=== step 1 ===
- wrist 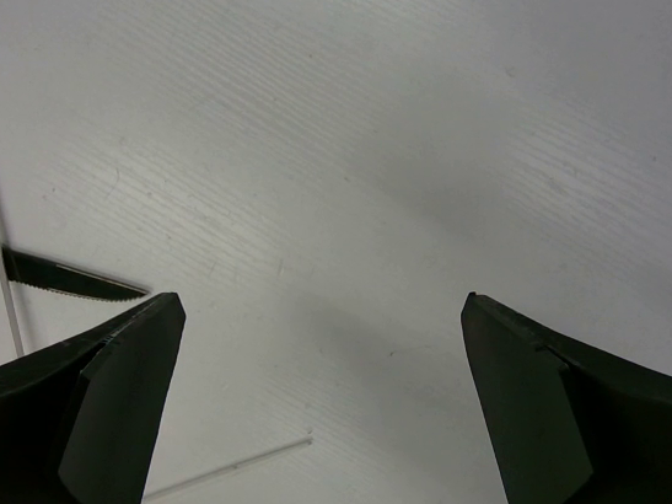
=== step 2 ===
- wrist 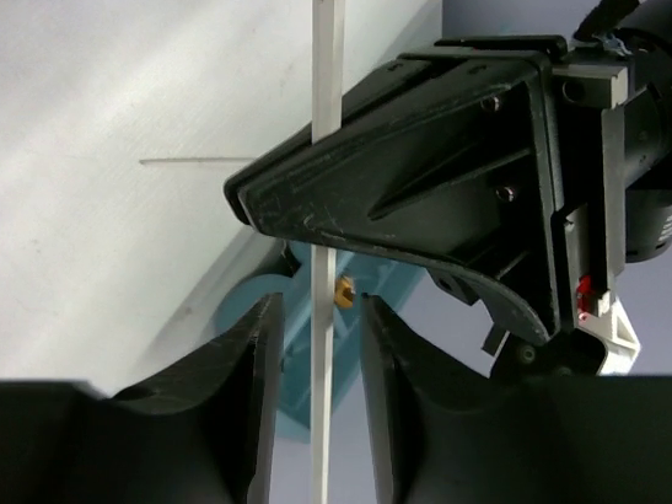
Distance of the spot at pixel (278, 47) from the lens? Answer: 38.1 cm
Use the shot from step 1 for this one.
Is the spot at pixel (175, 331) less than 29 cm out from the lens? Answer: yes
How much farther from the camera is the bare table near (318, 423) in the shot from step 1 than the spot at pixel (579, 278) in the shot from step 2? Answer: 10.5 cm
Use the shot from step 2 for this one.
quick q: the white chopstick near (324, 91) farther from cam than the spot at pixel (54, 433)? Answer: yes
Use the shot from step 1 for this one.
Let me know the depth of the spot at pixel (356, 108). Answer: 21.3 cm
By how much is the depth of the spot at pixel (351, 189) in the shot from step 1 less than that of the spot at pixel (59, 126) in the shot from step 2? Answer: 3.4 cm
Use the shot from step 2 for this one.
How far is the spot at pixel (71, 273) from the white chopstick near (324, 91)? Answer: 26.0 cm
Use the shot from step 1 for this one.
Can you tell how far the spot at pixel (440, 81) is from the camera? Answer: 20.3 cm
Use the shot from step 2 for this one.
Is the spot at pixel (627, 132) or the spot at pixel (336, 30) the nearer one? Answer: the spot at pixel (336, 30)
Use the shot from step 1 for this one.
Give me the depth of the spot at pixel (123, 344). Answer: 10.6 cm
